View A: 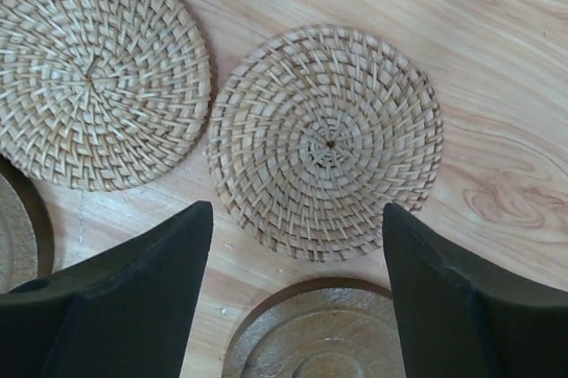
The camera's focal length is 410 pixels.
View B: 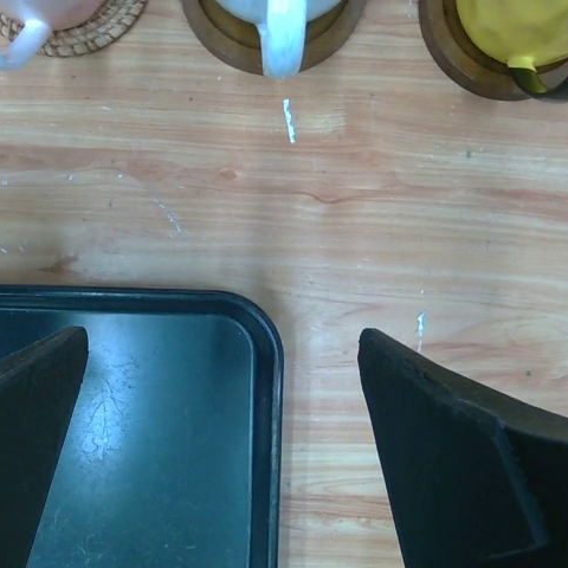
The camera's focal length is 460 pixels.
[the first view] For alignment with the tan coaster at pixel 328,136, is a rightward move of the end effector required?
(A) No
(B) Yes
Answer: (B) Yes
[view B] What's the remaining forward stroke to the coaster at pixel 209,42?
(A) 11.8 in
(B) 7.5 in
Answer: (B) 7.5 in
